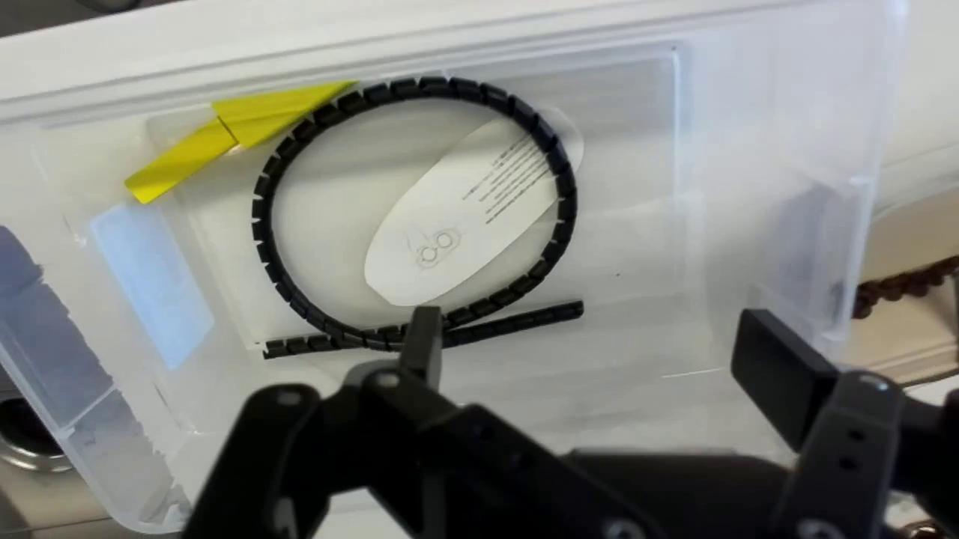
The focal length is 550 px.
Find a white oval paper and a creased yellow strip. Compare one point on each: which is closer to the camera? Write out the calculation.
White oval paper: pixel (456, 217), depth ≈ 30.8 cm
Creased yellow strip: pixel (273, 113), depth ≈ 25.3 cm
Depths: 25.3 < 30.8
Closer to the camera: creased yellow strip
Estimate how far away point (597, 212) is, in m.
0.31
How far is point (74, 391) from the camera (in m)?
0.24
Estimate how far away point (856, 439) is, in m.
0.09
